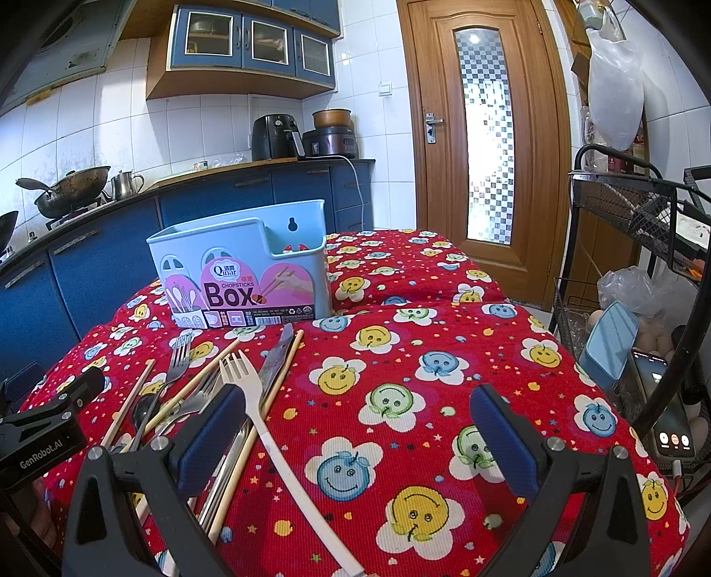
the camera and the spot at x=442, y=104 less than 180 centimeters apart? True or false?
True
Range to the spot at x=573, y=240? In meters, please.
Approximately 0.379 meters.
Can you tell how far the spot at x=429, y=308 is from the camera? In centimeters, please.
25.3 centimeters.
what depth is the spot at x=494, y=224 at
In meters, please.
About 1.298 meters.
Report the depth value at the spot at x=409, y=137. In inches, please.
Somewhere near 51.2 inches.
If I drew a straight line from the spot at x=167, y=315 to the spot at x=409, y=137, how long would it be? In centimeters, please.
Estimated: 149.5 centimeters.
